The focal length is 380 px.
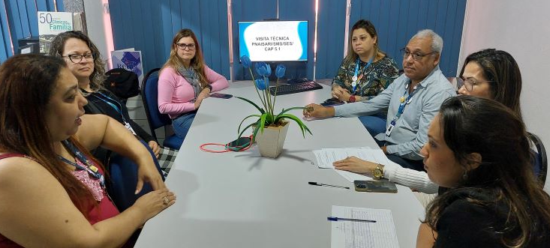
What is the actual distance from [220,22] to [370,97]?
156 cm

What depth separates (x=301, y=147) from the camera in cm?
183

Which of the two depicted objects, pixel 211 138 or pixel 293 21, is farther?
pixel 293 21

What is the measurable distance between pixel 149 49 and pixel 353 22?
6.29 feet

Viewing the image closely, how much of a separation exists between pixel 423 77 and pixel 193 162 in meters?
1.36

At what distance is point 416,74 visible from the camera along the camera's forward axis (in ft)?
6.99

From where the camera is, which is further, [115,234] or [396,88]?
[396,88]

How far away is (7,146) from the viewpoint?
0.94 meters

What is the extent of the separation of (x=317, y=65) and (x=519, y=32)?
5.35ft

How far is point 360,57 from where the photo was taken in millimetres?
3001

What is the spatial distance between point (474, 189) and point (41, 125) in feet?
3.58

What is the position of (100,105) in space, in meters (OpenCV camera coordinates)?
(-0.89, -0.10, 1.91)

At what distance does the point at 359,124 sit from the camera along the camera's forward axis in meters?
2.22

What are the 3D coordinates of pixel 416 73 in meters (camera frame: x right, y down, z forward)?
(0.79, -0.28, 2.13)

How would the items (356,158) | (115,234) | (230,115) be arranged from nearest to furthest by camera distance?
(115,234) < (356,158) < (230,115)

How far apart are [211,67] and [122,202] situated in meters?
2.36

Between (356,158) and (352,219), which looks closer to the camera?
(352,219)

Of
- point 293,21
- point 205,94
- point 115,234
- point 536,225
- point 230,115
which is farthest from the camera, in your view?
point 293,21

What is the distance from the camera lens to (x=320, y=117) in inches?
91.5

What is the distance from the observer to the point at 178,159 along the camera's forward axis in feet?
5.56

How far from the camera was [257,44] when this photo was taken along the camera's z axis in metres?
3.40

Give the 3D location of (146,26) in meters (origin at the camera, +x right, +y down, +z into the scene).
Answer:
(-1.18, -0.90, 3.43)

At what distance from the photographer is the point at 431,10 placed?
11.5 feet
